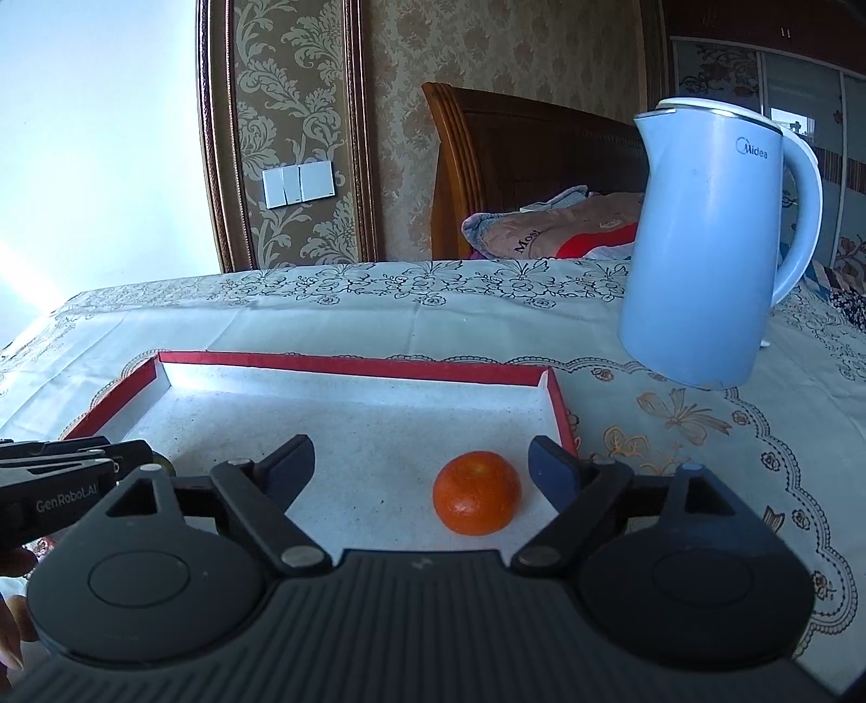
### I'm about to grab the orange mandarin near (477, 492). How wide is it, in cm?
4.3 centimetres.

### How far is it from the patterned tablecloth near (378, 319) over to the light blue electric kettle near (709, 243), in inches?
12.3 inches.

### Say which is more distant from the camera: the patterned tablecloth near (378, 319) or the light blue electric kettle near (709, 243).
The patterned tablecloth.

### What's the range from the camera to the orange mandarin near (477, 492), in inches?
6.9 inches.

